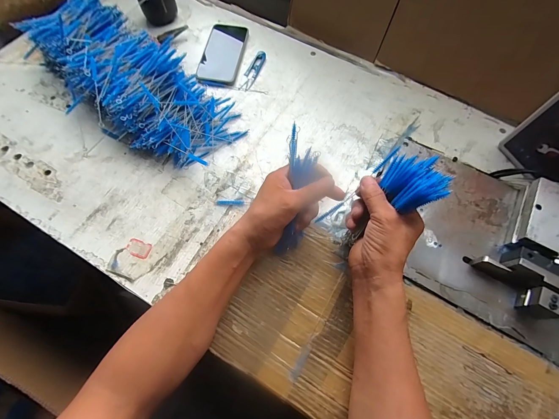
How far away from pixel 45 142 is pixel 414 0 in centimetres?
70.8

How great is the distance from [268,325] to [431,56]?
573 mm

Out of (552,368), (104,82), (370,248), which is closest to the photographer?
(370,248)

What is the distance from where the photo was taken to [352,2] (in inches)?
21.78

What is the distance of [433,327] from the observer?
36.6cm

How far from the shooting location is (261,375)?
0.34 meters

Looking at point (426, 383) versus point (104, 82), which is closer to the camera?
point (426, 383)

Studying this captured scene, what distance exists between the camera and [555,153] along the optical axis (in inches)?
16.32

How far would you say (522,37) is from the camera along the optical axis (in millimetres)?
448

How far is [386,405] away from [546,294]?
252mm

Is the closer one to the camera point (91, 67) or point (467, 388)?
point (467, 388)

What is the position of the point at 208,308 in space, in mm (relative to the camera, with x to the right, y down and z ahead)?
(-85, 118, 329)

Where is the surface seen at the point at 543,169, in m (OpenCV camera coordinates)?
(0.419, -0.064, 0.435)

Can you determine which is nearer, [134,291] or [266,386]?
[266,386]

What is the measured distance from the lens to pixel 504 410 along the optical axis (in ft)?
1.09

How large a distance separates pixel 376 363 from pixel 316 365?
0.09m

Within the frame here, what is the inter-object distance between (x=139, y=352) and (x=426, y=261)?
386 millimetres

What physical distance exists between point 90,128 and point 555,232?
0.74 m

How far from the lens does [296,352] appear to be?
354mm

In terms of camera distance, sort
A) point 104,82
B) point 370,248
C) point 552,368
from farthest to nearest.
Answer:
point 104,82 → point 552,368 → point 370,248

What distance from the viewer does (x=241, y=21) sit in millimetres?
633

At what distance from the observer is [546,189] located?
1.310 ft

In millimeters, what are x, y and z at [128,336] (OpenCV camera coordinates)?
(-175, 148, 318)
